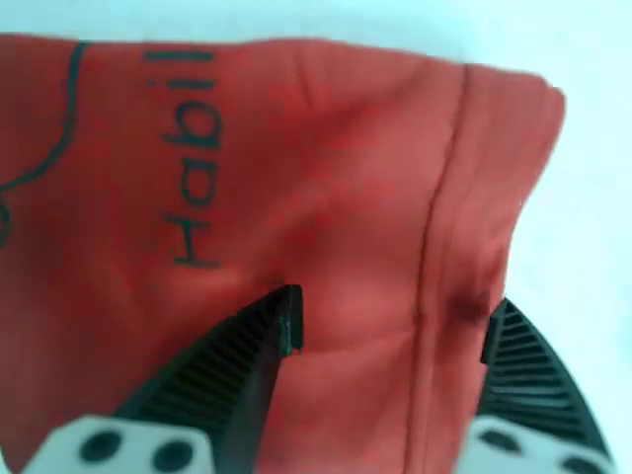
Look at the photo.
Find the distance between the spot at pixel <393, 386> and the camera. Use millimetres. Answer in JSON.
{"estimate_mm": 141}
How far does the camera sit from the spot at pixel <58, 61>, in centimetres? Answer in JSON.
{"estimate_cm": 11.9}
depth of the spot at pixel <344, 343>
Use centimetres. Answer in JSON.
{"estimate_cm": 13.6}
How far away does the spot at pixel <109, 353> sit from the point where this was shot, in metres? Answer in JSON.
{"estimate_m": 0.135}
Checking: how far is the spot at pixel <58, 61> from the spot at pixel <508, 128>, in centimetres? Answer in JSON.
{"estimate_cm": 12.3}
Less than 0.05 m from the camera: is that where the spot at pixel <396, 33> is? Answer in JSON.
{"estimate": false}
